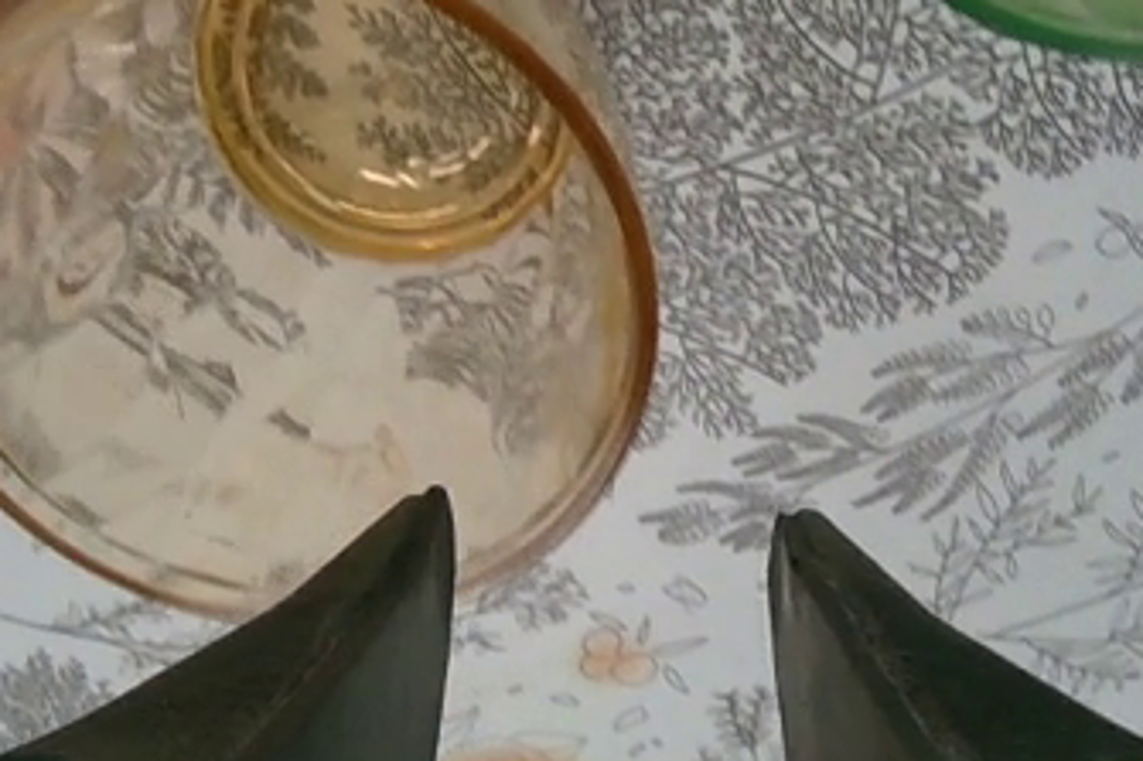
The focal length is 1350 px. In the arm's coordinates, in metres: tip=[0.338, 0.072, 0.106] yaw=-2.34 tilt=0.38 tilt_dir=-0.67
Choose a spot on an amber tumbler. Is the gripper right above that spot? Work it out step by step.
Amber tumbler: at (261, 281)
Going straight down, the gripper lands at: (638, 211)
Error right in the picture ≈ -0.067 m
Error up in the picture ≈ -0.014 m
Picture right, in the arm's axes = (cos(yaw), sin(yaw)) = (cos(-2.34), sin(-2.34)) = (-0.696, -0.718)
Picture up, in the arm's axes = (-sin(yaw), cos(yaw)) = (0.718, -0.696)
Move = error right × picture right + error up × picture up = -0.067 × (-0.696, -0.718) + (-0.014) × (0.718, -0.696) = (0.037, 0.058) m
New position = tip + move = (0.338, 0.072) + (0.037, 0.058) = (0.375, 0.130) m
Length of the move = √(0.037² + 0.058²) = 0.069 m
Lined up (within 0.02 m)? 0.069 ≥ 0.02, so no
